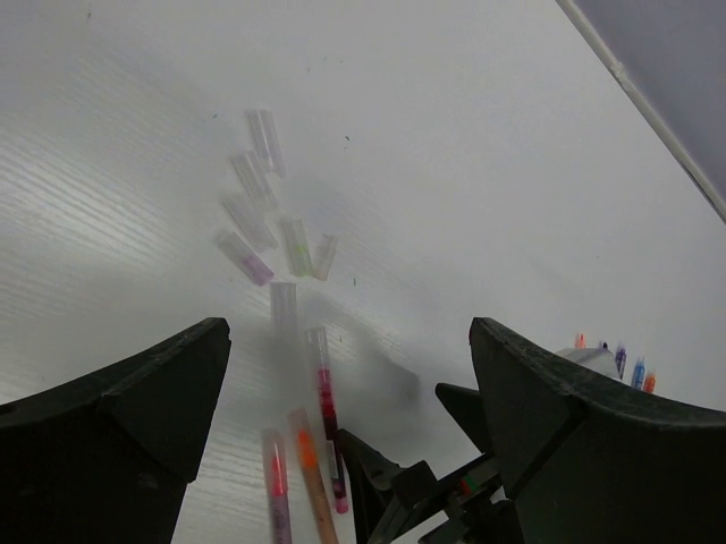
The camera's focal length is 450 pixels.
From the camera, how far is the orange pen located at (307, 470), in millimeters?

315

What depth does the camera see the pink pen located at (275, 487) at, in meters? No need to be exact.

0.30

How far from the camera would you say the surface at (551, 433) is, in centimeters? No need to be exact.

9

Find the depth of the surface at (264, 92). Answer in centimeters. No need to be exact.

30

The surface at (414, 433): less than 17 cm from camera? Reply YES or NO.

NO

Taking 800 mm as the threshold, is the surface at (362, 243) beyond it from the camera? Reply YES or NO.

NO

